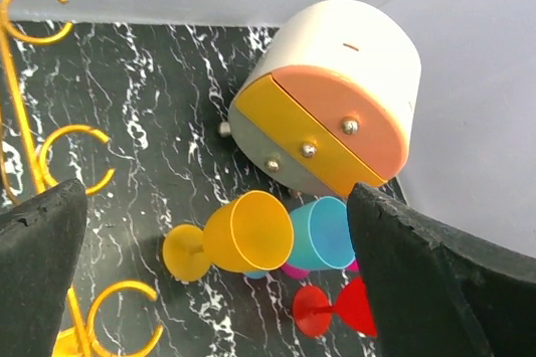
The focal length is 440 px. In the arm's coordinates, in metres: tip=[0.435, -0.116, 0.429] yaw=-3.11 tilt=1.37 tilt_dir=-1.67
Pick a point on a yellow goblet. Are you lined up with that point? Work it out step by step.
Yellow goblet: pixel (246, 217)
Going straight down, the gripper lands at: (12, 295)
Error right in the picture ≈ 0.223 m
Error up in the picture ≈ 0.091 m
Picture right, in the arm's axes = (cos(yaw), sin(yaw)) = (cos(-3.11), sin(-3.11)) = (-1.000, -0.032)
Picture up, in the arm's axes = (-sin(yaw), cos(yaw)) = (0.032, -1.000)
Move = error right × picture right + error up × picture up = 0.223 × (-1.000, -0.032) + 0.091 × (0.032, -1.000) = (-0.220, -0.098) m
Target = tip + move = (0.435, -0.116) + (-0.220, -0.098) = (0.215, -0.214) m
Length of the move = √((-0.220)² + (-0.098)²) = 0.241 m
Lined up (within 0.02 m)? 0.241 ≥ 0.02, so no
